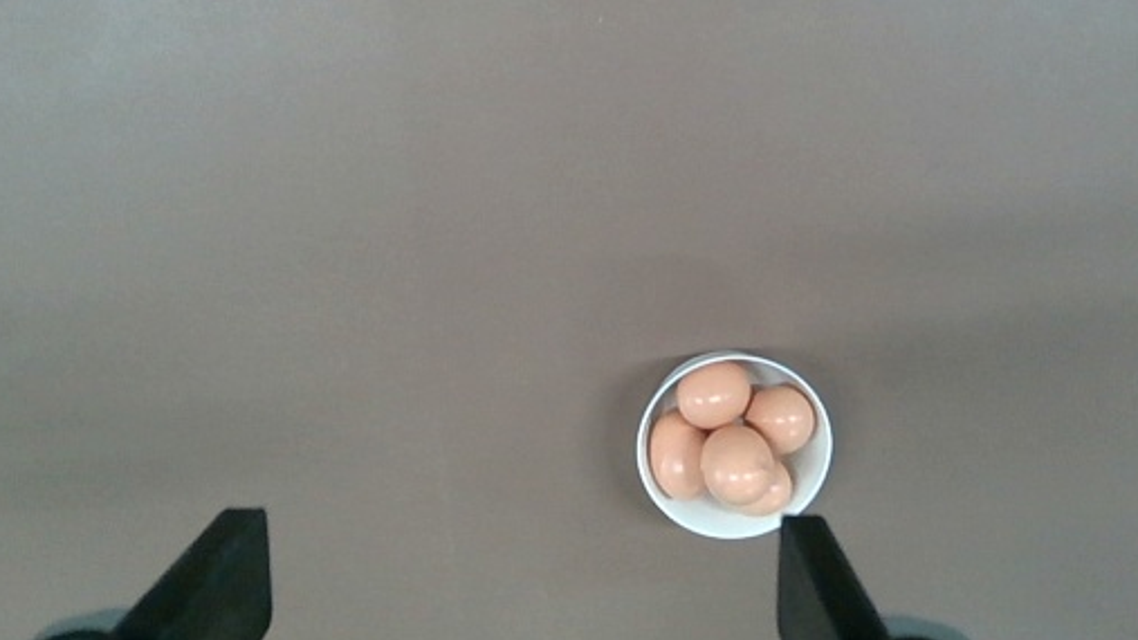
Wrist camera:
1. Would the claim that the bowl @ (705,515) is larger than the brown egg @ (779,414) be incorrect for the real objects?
No.
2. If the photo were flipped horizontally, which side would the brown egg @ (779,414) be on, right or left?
Left.
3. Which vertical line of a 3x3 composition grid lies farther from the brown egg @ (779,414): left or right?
Left.
